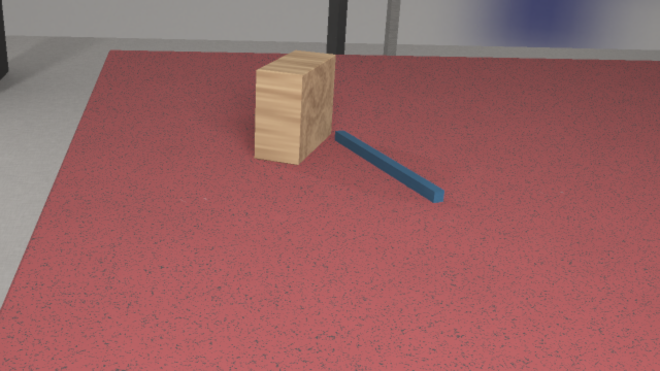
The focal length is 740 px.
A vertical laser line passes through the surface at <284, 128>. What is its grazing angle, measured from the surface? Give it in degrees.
0°
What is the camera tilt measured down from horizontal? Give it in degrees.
21°
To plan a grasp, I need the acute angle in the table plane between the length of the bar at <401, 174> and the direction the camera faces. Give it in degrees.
28°
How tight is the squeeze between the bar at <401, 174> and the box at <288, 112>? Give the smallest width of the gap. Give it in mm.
7 mm
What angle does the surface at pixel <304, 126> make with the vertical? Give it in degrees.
0°
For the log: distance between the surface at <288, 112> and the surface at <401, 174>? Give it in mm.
97 mm
